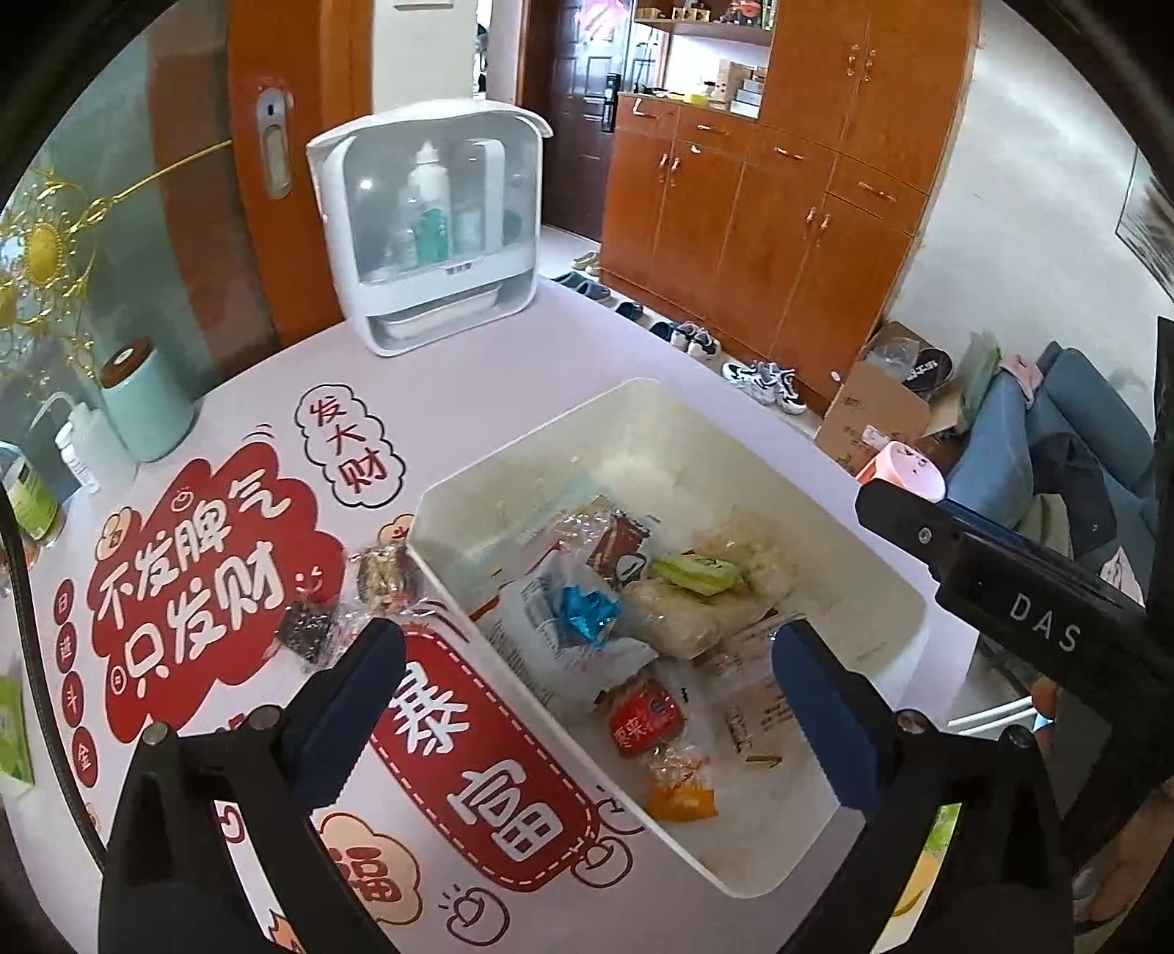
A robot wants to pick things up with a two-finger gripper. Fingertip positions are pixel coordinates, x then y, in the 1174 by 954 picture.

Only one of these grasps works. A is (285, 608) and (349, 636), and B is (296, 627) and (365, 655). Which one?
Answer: A

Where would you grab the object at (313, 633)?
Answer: [[280, 610], [350, 647]]

